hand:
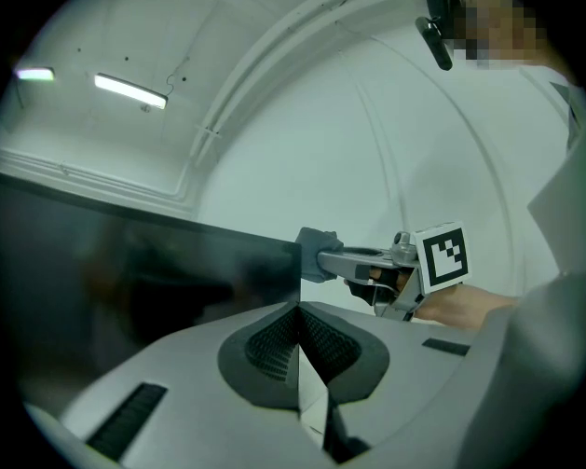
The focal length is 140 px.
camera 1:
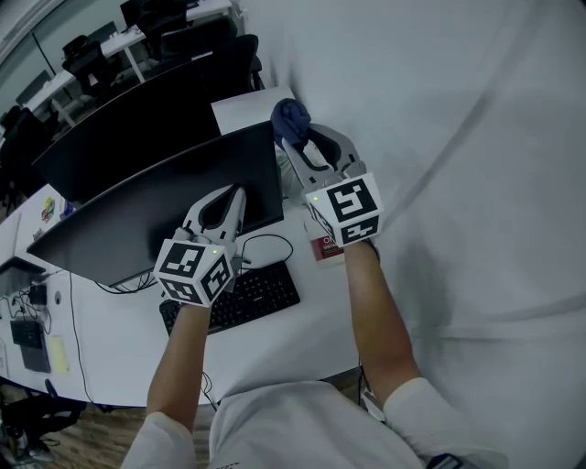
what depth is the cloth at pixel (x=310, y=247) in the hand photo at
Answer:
Maybe 0.212 metres.
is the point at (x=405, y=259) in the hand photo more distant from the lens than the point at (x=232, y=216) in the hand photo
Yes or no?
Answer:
No.
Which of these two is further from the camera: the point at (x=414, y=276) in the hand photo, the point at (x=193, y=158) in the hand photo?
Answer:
I think the point at (x=193, y=158) in the hand photo.
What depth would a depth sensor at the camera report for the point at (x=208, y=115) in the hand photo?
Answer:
The point at (x=208, y=115) in the hand photo sits about 1.301 metres away.
